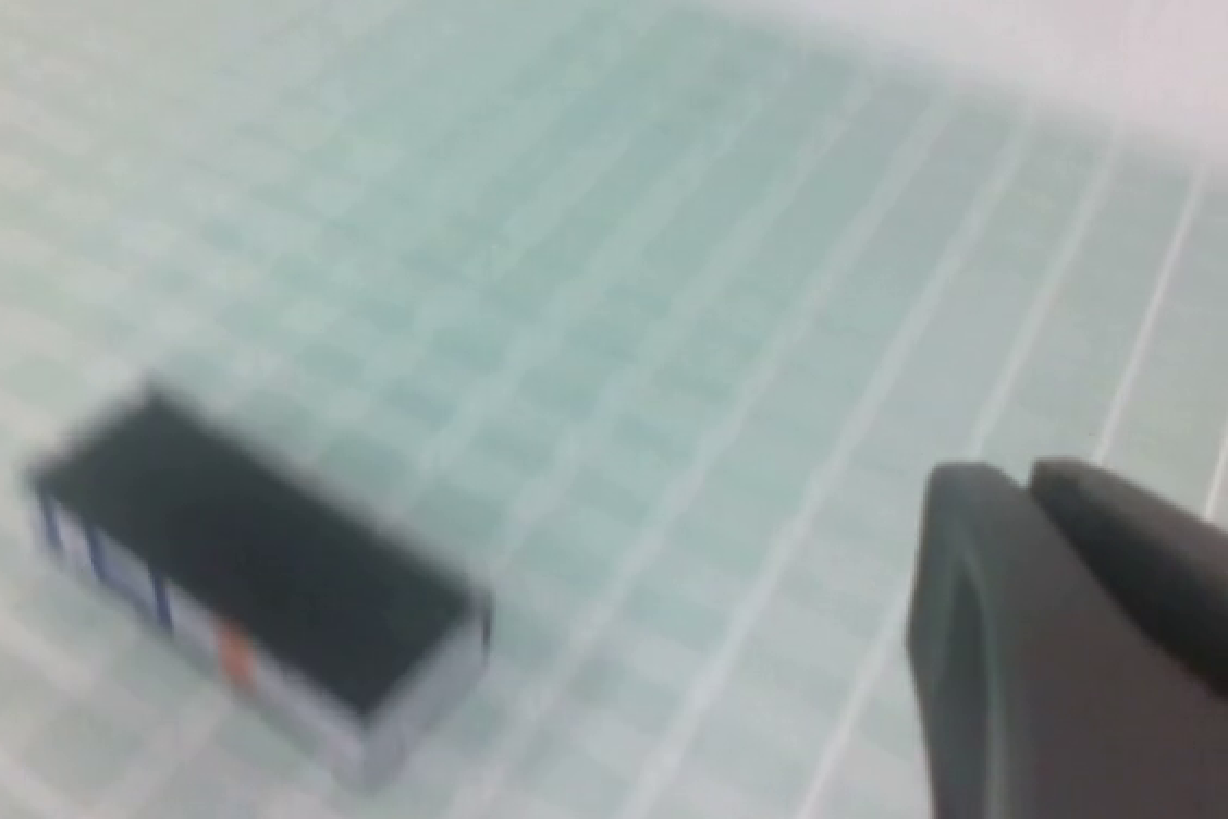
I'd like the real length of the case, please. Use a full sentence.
End to end, the case spans about 185 millimeters.

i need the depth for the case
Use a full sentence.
Looking through the camera, the case is about 489 millimeters away.

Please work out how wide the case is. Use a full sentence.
The true width of the case is 78 millimeters.

